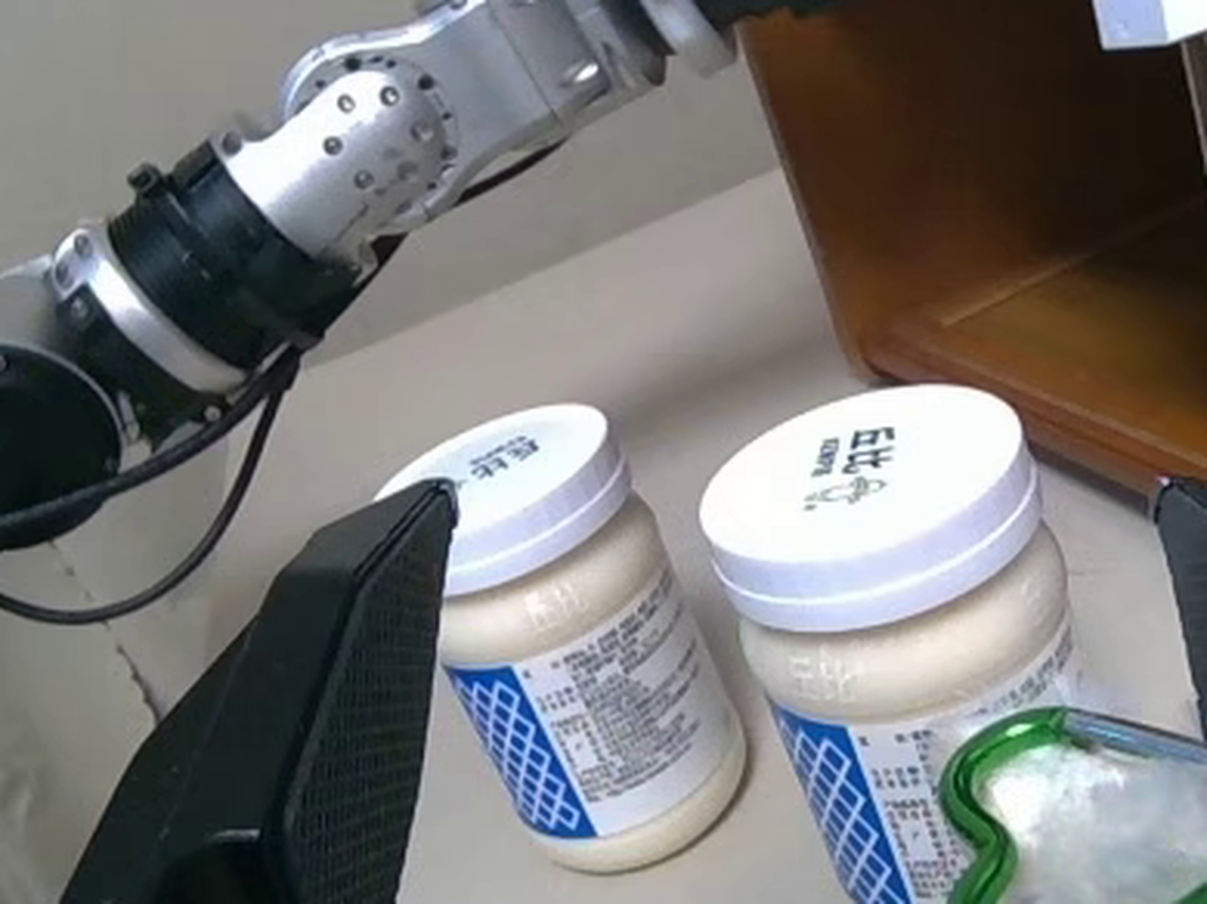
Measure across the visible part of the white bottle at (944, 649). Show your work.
Actual span ~ 5.1 cm
Edges: (775, 706), (1066, 609)
Span in pixels = sqrt((1066 - 775)**2 + (706 - 609)**2) = 307 px
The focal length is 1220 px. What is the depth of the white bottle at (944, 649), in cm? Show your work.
Depth = focal length * actual span / span in pixels = 1220 * 5.1 / 307 = 20.3 cm
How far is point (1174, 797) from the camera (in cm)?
11.6
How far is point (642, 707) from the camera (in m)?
0.257
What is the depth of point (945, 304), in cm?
42.2
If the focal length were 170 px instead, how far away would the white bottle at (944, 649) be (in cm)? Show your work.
Depth = focal length * actual span / span in pixels = 170 * 5.1 / 307 = 2.8 cm
